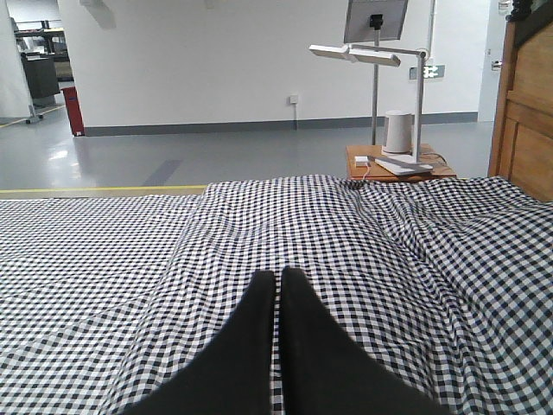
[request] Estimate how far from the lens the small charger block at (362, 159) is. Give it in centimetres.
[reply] 180.6
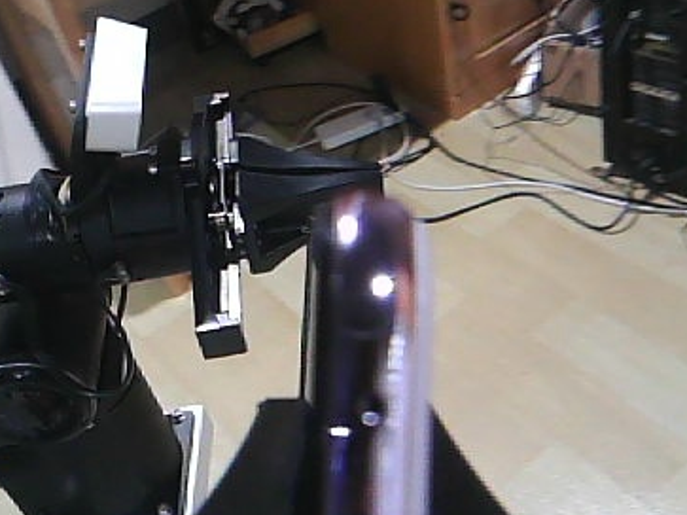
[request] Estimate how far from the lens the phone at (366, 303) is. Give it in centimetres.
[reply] 9.3
